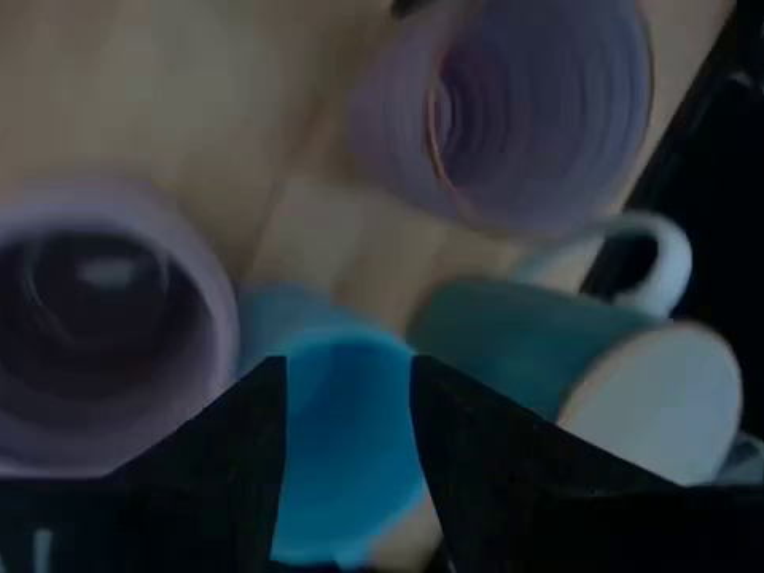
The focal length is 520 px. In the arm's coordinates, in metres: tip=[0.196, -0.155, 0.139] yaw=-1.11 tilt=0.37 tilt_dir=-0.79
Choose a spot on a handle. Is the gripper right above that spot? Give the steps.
Handle: at (651, 296)
Spot straight below the gripper: (219, 264)
Gap right in the image: about 0.150 m
Gap up in the image: about -0.005 m
Image right, in the arm's axes = (cos(yaw), sin(yaw)) = (cos(-1.11), sin(-1.11)) = (0.445, -0.896)
Image up, in the arm's axes = (-sin(yaw), cos(yaw)) = (0.896, 0.445)
Move = gap right * image right + gap up * image up = 0.150 * (0.445, -0.896) + (-0.005) * (0.896, 0.445) = (0.062, -0.137) m
Goal = tip + move = (0.196, -0.155) + (0.062, -0.137) = (0.258, -0.292) m
Length of the move = sqrt(0.062^2 + (-0.137)^2) = 0.150 m
Lined up (within 0.02 m)? 0.150 >= 0.02, so no
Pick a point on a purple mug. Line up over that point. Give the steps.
Purple mug: at (69, 333)
Spot straight below the gripper: (219, 264)
Gap right in the image: about -0.069 m
Gap up in the image: about -0.027 m
Image right, in the arm's axes = (cos(yaw), sin(yaw)) = (cos(-1.11), sin(-1.11)) = (0.445, -0.896)
Image up, in the arm's axes = (-sin(yaw), cos(yaw)) = (0.896, 0.445)
Move = gap right * image right + gap up * image up = -0.069 * (0.445, -0.896) + (-0.027) * (0.896, 0.445) = (-0.055, 0.050) m
Goal = tip + move = (0.196, -0.155) + (-0.055, 0.050) = (0.141, -0.105) m
Length of the move = sqrt((-0.055)^2 + 0.050^2) = 0.074 m
Already lined up (within 0.02 m)? 0.074 >= 0.02, so no
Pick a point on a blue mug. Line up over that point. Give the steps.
Blue mug: at (352, 475)
Spot straight below the gripper: (219, 264)
Gap right in the image: about 0.038 m
Gap up in the image: about -0.079 m
Image right, in the arm's axes = (cos(yaw), sin(yaw)) = (cos(-1.11), sin(-1.11)) = (0.445, -0.896)
Image up, in the arm's axes = (-sin(yaw), cos(yaw)) = (0.896, 0.445)
Move = gap right * image right + gap up * image up = 0.038 * (0.445, -0.896) + (-0.079) * (0.896, 0.445) = (-0.054, -0.069) m
Goal = tip + move = (0.196, -0.155) + (-0.054, -0.069) = (0.142, -0.224) m
Length of the move = sqrt((-0.054)^2 + (-0.069)^2) = 0.088 m
Already lined up (within 0.02 m)? 0.088 >= 0.02, so no
